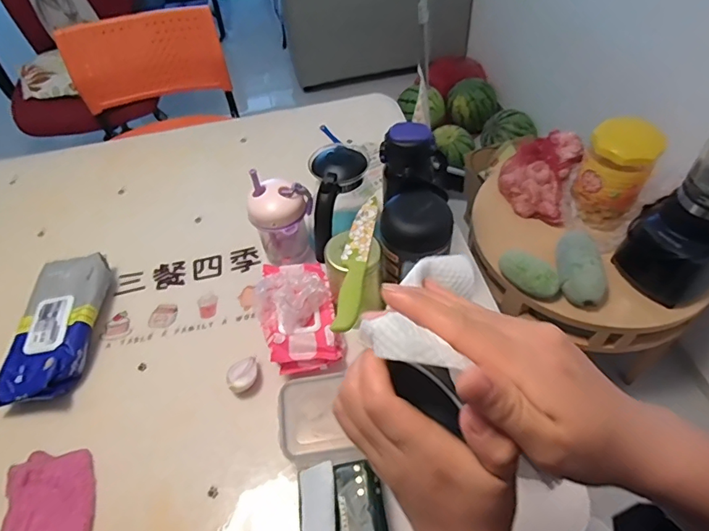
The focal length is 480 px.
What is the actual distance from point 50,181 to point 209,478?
78.9 cm

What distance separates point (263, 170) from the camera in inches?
41.30

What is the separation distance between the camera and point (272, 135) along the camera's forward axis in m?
1.110

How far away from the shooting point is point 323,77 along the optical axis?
2.480 metres

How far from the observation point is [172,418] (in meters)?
0.695

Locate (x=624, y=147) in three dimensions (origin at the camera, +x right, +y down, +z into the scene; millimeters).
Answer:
(600, -263, 1072)

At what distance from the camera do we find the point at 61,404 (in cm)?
73.0

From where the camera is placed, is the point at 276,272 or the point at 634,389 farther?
the point at 634,389

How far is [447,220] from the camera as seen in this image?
72.1cm

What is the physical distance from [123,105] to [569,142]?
1385 millimetres

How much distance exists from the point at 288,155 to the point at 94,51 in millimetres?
834

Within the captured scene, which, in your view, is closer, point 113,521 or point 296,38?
point 113,521

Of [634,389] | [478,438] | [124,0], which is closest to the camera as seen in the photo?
[478,438]

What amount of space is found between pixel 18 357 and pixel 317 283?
0.472 m

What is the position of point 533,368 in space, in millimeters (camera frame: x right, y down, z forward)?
(82, 48, 222)

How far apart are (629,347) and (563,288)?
0.787 feet

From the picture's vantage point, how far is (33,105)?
1588 millimetres

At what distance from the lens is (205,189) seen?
101.5 cm

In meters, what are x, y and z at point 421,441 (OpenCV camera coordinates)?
(0.033, 0.087, 0.239)

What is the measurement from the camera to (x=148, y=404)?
71.1 cm

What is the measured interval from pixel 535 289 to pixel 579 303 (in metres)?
0.108

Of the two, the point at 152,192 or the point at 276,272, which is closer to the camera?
the point at 276,272

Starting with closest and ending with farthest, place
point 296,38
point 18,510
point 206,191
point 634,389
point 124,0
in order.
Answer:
point 18,510 → point 206,191 → point 634,389 → point 124,0 → point 296,38
